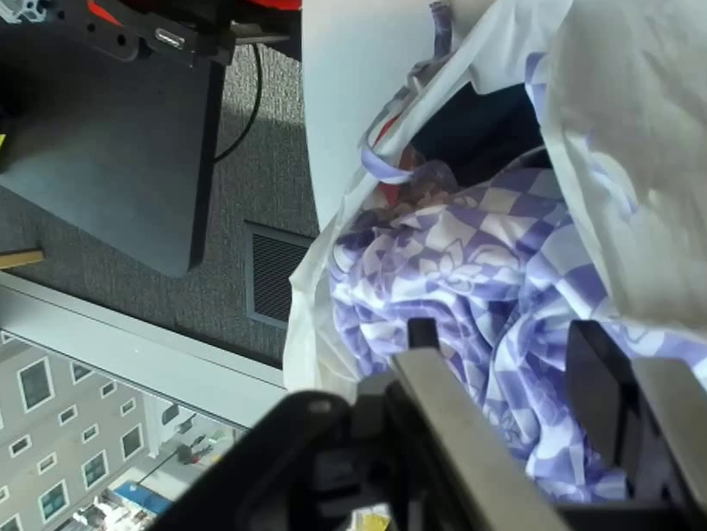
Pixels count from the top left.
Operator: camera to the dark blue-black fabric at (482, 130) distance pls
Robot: approximately 251 mm
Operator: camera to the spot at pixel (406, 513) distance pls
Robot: approximately 114 mm
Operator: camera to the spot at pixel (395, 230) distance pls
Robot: approximately 247 mm
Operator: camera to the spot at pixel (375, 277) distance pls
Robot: approximately 251 mm
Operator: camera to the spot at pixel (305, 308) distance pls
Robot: approximately 298 mm
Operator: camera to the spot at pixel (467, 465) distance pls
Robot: approximately 91 mm
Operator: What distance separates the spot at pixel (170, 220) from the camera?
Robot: approximately 449 mm
